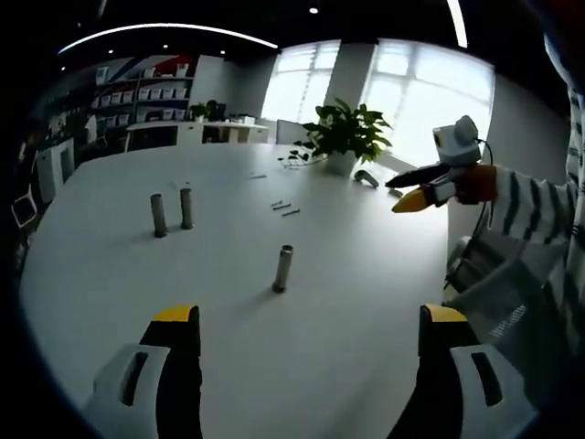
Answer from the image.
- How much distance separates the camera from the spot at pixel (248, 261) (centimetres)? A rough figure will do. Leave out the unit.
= 26
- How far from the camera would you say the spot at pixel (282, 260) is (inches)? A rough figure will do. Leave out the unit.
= 8
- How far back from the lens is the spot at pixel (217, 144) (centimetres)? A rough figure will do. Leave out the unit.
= 93
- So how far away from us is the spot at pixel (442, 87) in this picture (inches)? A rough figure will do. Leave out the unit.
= 58
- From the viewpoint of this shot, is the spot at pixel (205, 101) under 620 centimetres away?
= Yes.
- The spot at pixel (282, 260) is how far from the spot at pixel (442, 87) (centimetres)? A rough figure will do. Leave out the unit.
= 271
